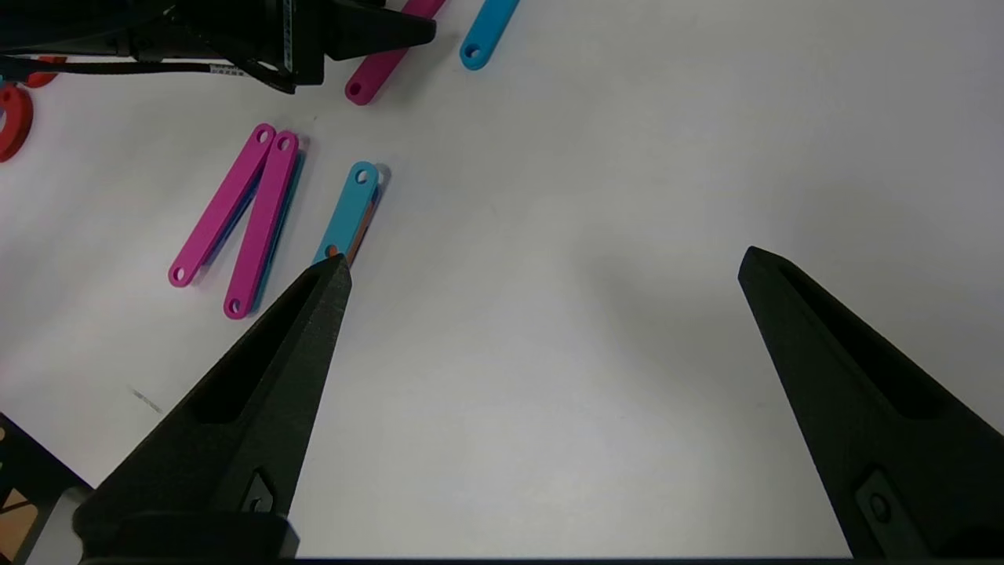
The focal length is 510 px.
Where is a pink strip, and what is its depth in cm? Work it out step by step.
Position in the image: (263, 224)
Edges: (234, 319), (290, 132)
Size in the image = sqrt((290 - 234)**2 + (319 - 132)**2) = 195 px
Physical size ~ 13.0 cm
Distance from the camera = focal length * physical size / size in the image = 510 * 13.0 / 195 = 34.0 cm
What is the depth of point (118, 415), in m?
0.366
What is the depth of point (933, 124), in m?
0.239
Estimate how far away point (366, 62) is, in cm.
33.4
